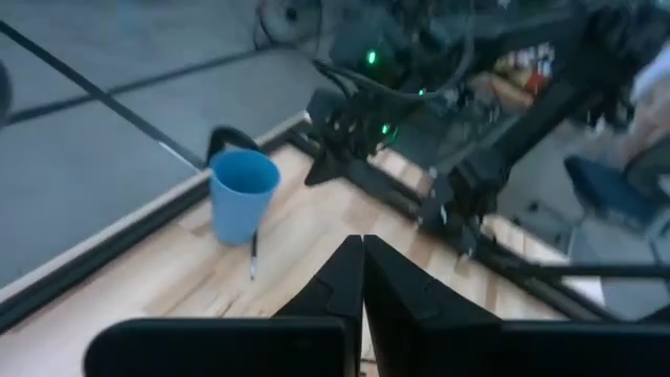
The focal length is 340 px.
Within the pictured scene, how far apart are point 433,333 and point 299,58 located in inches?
132.16

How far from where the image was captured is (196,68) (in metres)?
2.401

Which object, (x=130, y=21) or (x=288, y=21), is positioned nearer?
(x=130, y=21)

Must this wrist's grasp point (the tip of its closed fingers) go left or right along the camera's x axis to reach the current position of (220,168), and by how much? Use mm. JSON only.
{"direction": "left", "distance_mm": 161}

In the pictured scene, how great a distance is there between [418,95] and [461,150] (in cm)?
232.9

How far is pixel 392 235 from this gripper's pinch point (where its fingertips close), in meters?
0.516

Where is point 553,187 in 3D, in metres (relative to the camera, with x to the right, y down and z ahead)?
(1.752, -0.031, 2.730)

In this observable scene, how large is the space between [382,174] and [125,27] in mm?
2675

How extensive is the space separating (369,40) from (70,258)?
408 millimetres

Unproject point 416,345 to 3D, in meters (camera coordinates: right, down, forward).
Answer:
(0.014, 0.027, 0.060)

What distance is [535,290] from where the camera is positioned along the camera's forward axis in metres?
0.618

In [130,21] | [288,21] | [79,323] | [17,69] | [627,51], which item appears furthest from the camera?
[288,21]

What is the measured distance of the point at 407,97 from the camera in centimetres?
38.9

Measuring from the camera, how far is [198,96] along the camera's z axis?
7.097 feet

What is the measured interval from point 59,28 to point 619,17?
9.556 ft

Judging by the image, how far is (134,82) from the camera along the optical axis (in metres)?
2.048

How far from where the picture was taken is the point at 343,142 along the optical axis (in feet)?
1.379

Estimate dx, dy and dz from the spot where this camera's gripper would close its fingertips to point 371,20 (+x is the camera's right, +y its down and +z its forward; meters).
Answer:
(0.026, -0.199, 0.246)

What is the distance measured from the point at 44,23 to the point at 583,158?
354.6cm

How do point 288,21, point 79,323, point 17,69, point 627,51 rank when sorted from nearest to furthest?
point 79,323, point 627,51, point 17,69, point 288,21

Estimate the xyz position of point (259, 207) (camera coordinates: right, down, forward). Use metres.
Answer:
(-0.099, 0.020, 0.432)

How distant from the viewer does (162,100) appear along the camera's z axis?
6.605 ft

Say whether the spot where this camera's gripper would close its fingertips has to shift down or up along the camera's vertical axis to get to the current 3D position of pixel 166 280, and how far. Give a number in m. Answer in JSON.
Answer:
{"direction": "down", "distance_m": 0.091}

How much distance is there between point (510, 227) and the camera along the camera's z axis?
0.758 meters

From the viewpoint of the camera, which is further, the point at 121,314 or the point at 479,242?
the point at 479,242

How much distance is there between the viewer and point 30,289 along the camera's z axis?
0.345m

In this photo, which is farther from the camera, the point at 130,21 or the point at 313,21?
the point at 313,21
